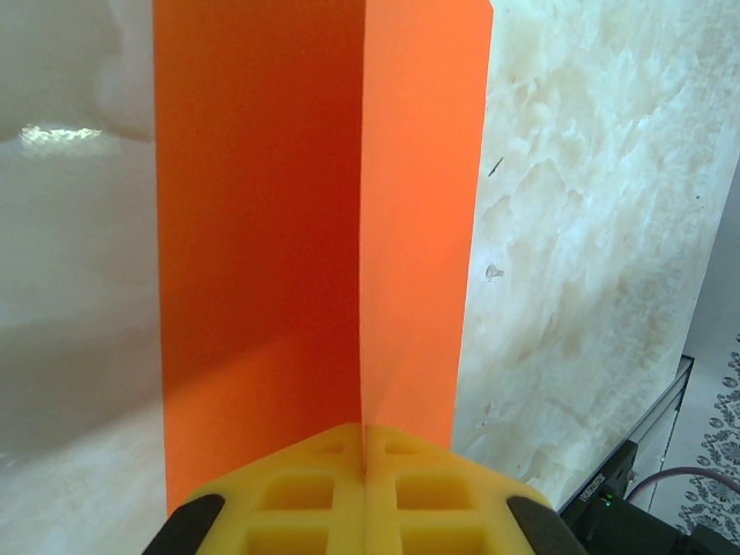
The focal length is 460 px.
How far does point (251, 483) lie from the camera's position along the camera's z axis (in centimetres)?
6.7

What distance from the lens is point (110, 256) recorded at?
0.09 meters

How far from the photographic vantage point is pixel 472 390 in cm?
19.8

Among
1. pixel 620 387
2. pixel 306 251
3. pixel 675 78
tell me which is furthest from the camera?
pixel 620 387

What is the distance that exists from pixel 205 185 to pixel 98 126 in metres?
0.02

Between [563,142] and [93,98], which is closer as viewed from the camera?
[93,98]

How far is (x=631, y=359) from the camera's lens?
372 mm

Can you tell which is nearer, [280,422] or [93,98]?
[93,98]

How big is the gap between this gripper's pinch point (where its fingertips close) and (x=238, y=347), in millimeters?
36

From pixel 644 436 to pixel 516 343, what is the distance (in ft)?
1.29

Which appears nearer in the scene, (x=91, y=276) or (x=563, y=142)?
(x=91, y=276)

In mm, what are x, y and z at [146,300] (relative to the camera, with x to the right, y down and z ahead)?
(-45, 4, 93)

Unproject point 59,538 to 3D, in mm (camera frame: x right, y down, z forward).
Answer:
(-63, 54, 94)

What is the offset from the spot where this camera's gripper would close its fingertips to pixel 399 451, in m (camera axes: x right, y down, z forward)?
(0.006, -0.005, -0.014)

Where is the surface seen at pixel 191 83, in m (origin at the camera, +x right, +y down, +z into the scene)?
(-0.032, -0.037, 0.085)

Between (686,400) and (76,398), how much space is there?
70.9 cm

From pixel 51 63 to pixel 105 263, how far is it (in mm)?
35

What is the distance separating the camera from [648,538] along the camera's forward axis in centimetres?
32.7

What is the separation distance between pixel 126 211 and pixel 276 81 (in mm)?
39

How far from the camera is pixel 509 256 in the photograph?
0.619 feet

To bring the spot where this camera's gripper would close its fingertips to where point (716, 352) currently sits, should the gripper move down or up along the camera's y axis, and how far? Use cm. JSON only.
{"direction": "down", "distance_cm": 5.3}

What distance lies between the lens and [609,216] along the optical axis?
254 mm

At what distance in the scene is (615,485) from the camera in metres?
0.41

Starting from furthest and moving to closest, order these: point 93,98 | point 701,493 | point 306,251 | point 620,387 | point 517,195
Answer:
1. point 701,493
2. point 620,387
3. point 517,195
4. point 306,251
5. point 93,98

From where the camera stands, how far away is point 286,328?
0.10 m

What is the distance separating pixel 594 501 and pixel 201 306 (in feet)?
1.25

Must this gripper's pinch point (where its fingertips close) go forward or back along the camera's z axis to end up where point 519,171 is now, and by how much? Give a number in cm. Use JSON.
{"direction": "forward", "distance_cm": 8.3}
